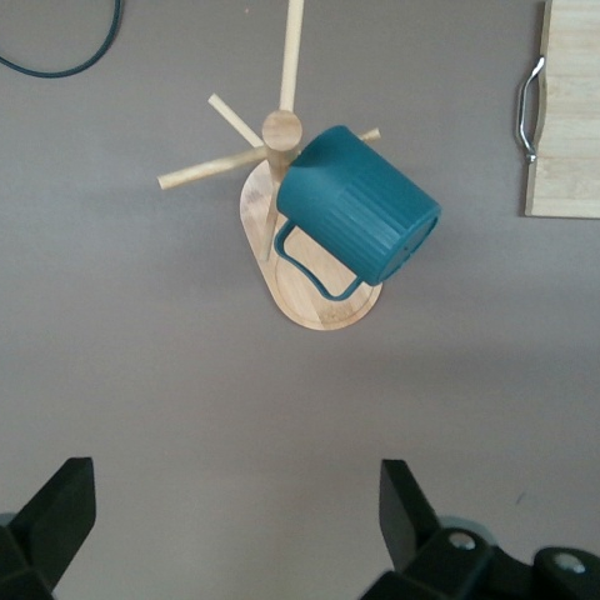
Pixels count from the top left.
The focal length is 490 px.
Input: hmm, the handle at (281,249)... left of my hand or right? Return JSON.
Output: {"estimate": "right"}
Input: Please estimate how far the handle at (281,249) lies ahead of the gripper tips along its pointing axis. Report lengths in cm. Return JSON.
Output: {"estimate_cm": 26.3}
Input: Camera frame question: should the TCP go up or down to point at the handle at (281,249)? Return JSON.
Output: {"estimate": "up"}
